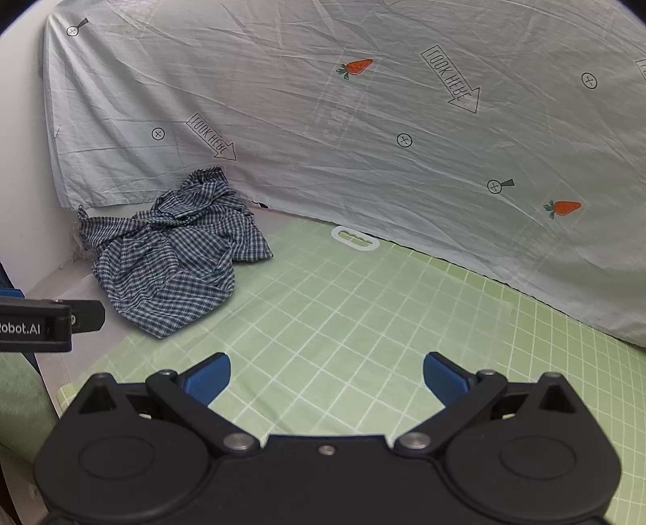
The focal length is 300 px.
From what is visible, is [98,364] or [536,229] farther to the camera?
[536,229]

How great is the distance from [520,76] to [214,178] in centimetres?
65.4

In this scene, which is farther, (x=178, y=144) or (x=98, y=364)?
(x=178, y=144)

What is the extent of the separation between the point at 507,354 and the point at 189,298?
18.23 inches

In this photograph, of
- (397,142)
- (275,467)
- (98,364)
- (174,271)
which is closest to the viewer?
(275,467)

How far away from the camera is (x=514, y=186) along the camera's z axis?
444 millimetres

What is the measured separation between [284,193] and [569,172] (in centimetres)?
58.0

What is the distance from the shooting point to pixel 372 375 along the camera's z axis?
0.339 m

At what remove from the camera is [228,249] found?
47.1 cm

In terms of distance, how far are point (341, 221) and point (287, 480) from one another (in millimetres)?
596

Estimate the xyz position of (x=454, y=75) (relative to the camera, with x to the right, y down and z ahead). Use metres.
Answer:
(0.222, -0.363, 0.398)

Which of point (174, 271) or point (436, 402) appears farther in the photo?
point (174, 271)

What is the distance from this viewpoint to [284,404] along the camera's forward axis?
30.3 centimetres

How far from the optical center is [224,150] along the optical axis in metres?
0.604

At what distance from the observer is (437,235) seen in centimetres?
56.3

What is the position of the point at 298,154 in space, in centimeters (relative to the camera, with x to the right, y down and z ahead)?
(-6.1, -26.9, 58.9)

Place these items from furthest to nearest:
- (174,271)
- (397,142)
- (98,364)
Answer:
(397,142), (174,271), (98,364)

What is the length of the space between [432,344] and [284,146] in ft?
1.586

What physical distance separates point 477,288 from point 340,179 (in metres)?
0.342

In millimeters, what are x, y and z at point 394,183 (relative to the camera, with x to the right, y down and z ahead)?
(130, -194, 555)

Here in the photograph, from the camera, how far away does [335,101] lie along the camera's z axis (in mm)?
517

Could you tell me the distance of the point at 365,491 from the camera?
1.72 inches

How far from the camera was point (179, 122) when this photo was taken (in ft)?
1.705
